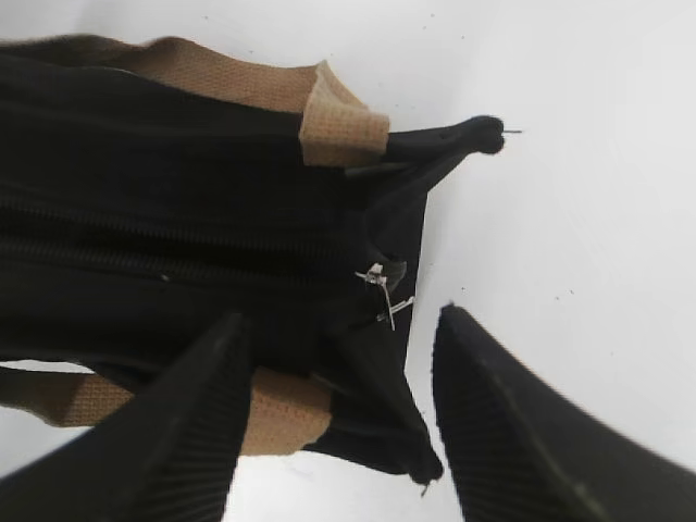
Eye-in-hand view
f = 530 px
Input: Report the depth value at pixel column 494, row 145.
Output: 15.3 cm.
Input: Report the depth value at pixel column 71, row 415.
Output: 25.3 cm.
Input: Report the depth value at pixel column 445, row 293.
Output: 33.9 cm.
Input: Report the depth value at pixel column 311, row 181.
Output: 15.7 cm.
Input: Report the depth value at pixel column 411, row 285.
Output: 33.4 cm.
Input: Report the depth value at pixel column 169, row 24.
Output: 33.2 cm.
